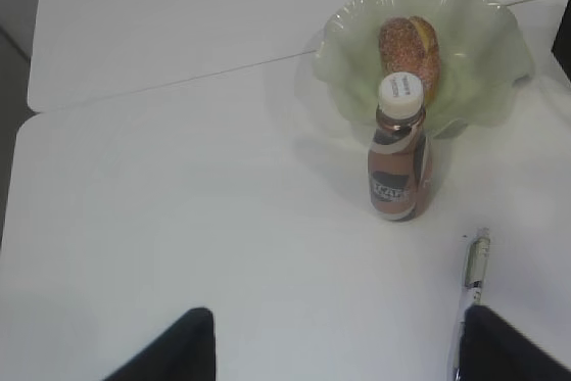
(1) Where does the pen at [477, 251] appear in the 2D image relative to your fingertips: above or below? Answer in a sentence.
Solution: The pen at [477, 251] appears above the fingertips in the 2D image.
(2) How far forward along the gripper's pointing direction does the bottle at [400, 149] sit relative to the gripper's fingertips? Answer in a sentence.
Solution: Along the tool axis, the bottle at [400, 149] sits beyond the tool tip by 28.2 cm.
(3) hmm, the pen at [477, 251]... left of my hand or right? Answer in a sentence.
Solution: Measured against the claw, the pen at [477, 251] lies right.
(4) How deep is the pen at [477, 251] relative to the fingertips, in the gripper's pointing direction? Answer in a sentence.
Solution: Moving straight along its axis, the tool tip reaches the level of the pen at [477, 251] after 31.1 cm.
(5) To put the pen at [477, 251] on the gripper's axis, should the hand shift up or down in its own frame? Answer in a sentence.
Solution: For pointing at the pen at [477, 251], the required vertical shift in the gripper frame is down.
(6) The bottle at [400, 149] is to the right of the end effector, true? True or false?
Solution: True
